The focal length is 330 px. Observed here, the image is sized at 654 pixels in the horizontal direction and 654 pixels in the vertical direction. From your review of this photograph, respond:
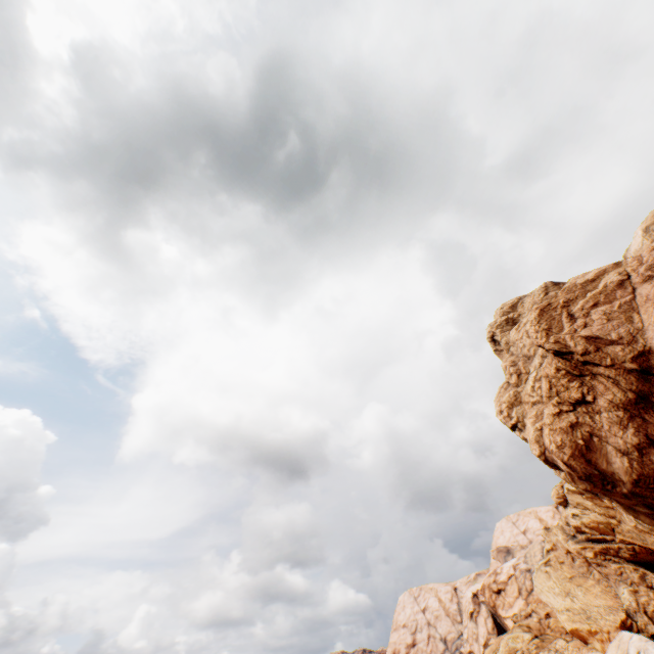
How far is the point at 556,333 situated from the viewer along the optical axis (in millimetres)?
19094

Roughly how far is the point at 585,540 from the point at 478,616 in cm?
4640

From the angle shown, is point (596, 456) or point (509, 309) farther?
point (509, 309)

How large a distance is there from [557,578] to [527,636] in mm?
12643

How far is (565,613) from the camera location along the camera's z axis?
2144 inches

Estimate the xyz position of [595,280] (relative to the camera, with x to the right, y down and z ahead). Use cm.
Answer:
(1559, -270, 1900)

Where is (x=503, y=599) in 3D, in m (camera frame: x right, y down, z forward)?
(39.99, 61.78, 74.19)

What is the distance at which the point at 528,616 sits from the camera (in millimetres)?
64188

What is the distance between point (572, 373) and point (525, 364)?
554 cm

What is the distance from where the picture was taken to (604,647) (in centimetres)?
4941

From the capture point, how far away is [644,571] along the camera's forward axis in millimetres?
43469

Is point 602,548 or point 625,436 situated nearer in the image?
point 625,436

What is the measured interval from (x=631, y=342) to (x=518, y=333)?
10.5m

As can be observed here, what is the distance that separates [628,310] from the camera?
16625 mm

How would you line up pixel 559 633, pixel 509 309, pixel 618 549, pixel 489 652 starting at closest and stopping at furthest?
pixel 509 309
pixel 618 549
pixel 559 633
pixel 489 652

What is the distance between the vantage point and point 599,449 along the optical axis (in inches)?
676

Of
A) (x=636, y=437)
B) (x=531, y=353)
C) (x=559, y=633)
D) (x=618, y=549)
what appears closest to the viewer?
(x=636, y=437)

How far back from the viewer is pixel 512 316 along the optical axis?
3297 centimetres

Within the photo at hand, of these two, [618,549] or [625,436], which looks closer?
[625,436]

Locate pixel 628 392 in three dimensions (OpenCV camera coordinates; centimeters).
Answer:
(1496, 327, 1620)

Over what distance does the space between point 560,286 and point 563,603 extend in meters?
59.1

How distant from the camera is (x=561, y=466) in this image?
1895 cm

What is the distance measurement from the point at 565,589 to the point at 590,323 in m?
63.8
